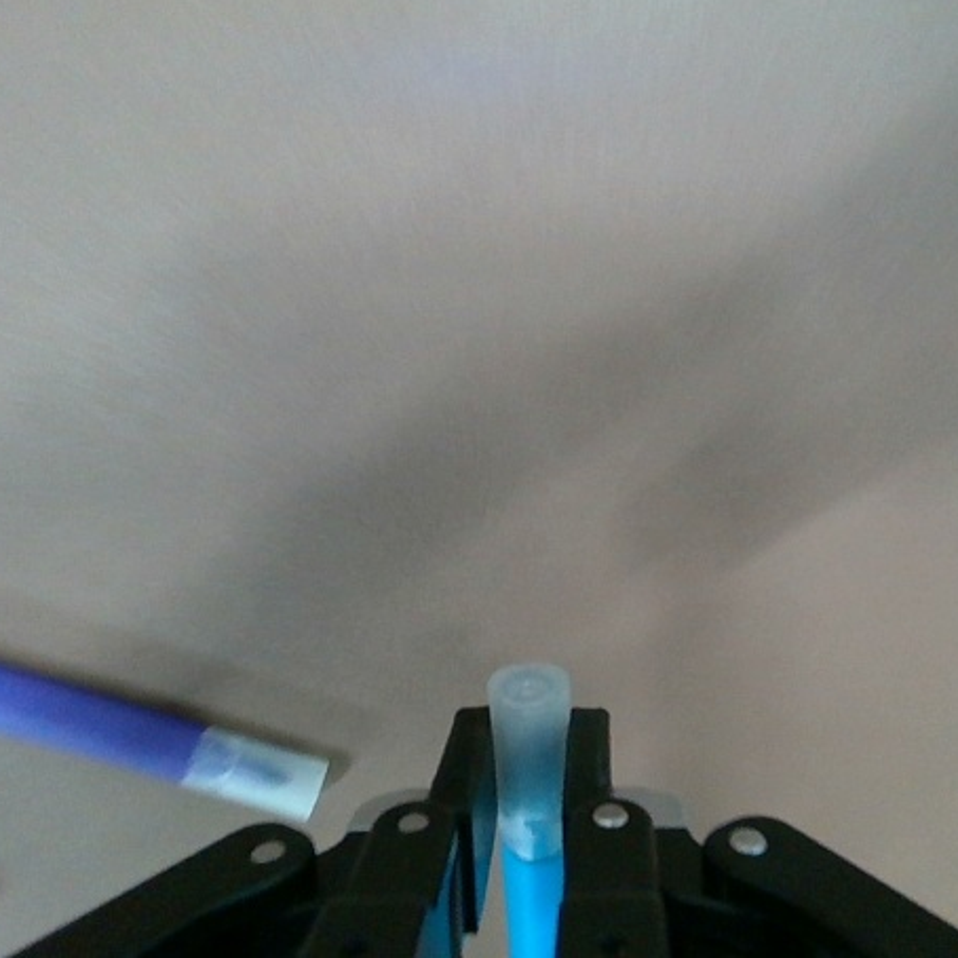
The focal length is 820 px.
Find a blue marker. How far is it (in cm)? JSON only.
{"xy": [15, 703], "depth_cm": 21.2}
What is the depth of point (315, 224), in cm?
17.6
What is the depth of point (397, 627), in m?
0.219
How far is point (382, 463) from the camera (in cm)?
20.0
